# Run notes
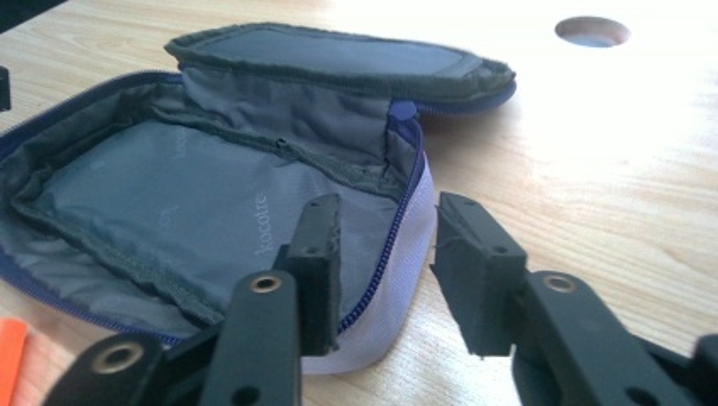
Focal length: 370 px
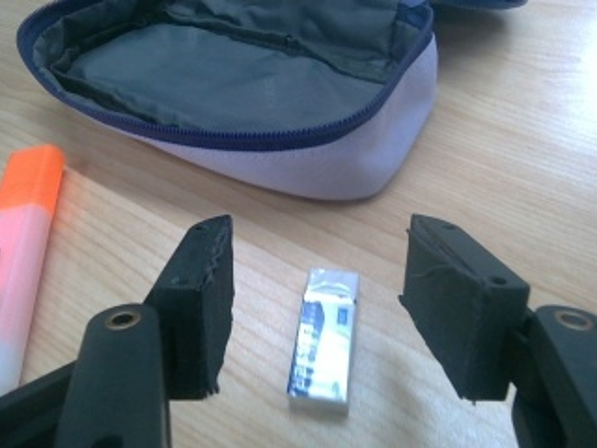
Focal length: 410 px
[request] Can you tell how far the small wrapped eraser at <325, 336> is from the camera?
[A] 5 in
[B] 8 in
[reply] A
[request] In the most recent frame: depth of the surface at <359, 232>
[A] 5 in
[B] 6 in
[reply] B
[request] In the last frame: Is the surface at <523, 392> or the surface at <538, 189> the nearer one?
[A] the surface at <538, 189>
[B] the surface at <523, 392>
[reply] B
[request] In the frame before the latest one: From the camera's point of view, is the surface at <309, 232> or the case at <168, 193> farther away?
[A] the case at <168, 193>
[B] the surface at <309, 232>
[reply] A
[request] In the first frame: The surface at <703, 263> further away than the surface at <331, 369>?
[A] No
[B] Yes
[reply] B
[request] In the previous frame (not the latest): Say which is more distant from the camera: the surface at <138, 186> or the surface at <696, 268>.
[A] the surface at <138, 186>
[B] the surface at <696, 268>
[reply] A
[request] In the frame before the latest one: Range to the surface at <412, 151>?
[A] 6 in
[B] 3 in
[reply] A
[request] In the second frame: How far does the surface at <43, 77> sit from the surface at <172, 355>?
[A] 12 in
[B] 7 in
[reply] B
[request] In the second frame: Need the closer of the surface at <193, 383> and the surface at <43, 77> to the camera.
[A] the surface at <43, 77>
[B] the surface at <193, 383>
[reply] B
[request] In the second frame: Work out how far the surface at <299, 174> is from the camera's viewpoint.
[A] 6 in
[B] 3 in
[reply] A
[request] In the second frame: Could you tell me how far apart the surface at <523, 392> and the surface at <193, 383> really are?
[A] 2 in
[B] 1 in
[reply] A
